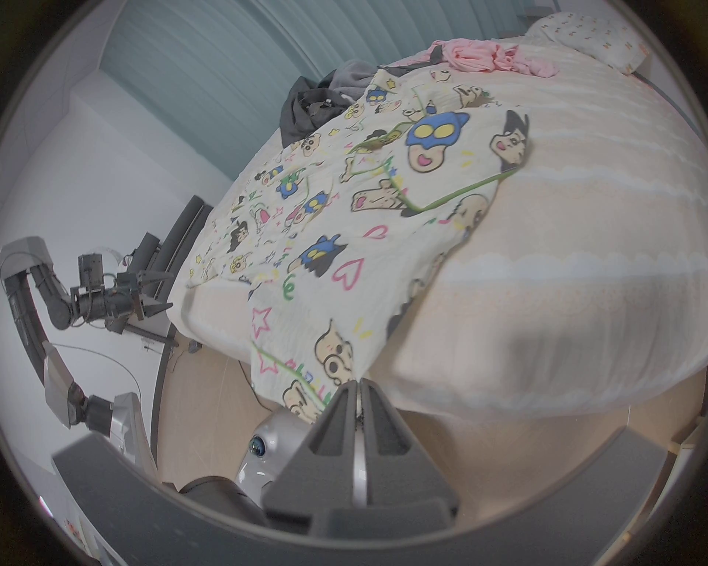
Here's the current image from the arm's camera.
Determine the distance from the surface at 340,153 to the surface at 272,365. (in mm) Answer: ~264 millimeters.
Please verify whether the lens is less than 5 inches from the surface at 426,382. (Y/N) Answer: Y.
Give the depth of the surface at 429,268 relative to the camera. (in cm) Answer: ~10.8 centimeters.
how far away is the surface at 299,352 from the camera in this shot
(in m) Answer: ~0.128 meters.
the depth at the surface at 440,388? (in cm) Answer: ~9.0 centimeters.
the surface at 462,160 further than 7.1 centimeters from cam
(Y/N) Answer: Y.
